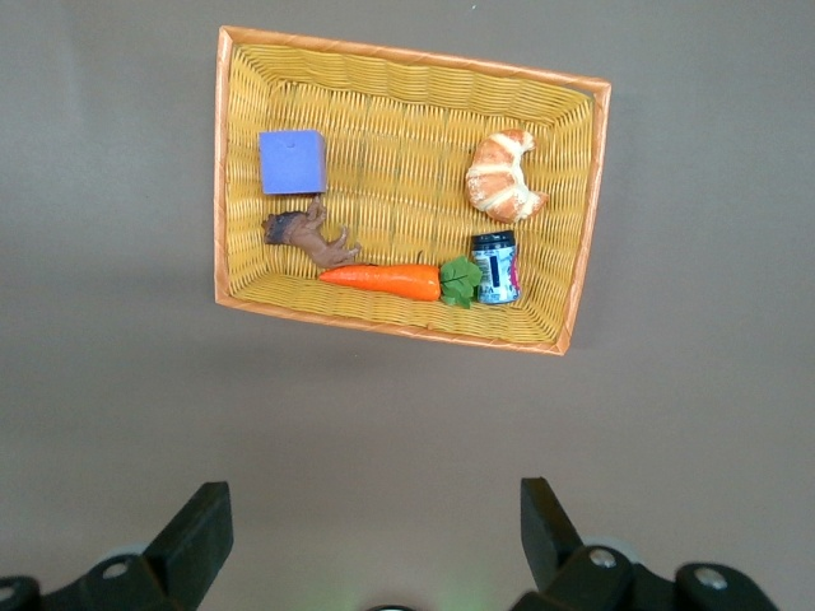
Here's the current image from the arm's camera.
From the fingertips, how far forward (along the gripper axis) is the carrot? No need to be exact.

approximately 39 cm

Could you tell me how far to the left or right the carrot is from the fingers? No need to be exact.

2 cm to the right

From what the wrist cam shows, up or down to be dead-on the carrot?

up

